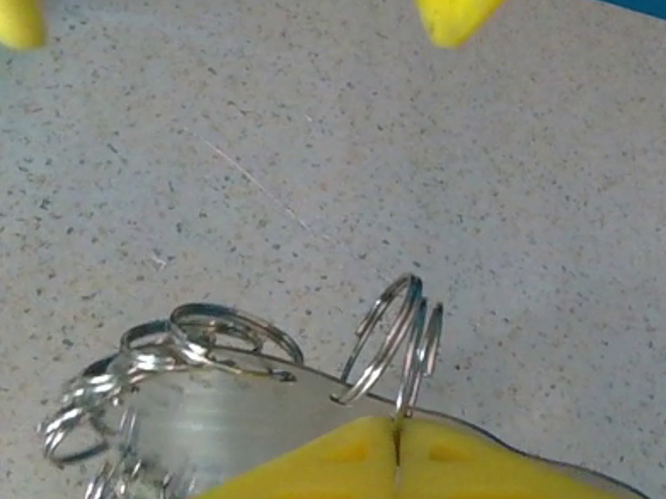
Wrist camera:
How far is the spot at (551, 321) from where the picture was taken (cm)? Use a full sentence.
The distance between the lens and the spot at (551, 321) is 32.0 cm.
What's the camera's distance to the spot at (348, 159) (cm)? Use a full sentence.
The range from the camera to the spot at (348, 159) is 35.3 cm.
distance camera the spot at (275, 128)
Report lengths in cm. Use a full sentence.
The distance from the camera to the spot at (275, 128) is 35.5 cm.
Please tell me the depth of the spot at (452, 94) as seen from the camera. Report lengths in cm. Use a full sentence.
The distance between the lens and the spot at (452, 94) is 40.6 cm.
